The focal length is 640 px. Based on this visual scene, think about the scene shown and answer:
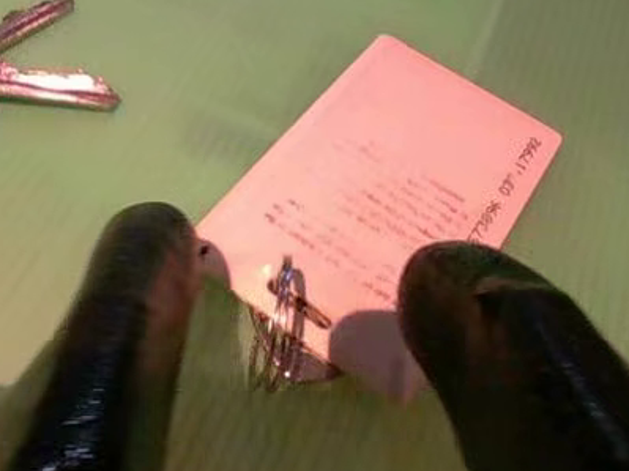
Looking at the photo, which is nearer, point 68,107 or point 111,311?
point 111,311

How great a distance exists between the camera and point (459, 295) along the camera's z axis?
3.59 inches

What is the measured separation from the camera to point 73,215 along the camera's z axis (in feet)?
0.44

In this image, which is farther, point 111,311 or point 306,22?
point 306,22

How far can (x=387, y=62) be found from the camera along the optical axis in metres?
0.16

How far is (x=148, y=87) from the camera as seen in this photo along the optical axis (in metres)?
0.15

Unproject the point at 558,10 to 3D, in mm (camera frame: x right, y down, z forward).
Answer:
(67, -63, 183)

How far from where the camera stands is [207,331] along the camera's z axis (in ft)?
0.42

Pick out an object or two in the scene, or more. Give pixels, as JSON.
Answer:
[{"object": "small metal ring", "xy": [284, 322]}]

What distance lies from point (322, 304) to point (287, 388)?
1.7cm

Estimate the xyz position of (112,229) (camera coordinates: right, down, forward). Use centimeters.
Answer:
(-3.3, -0.1, 10.1)

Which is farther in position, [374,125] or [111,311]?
[374,125]

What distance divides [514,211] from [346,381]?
2.16 inches

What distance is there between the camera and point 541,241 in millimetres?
148

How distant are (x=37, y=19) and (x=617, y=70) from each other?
0.15m

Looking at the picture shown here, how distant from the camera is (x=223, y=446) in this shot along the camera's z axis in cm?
11.9

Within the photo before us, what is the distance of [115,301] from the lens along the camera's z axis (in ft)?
0.24
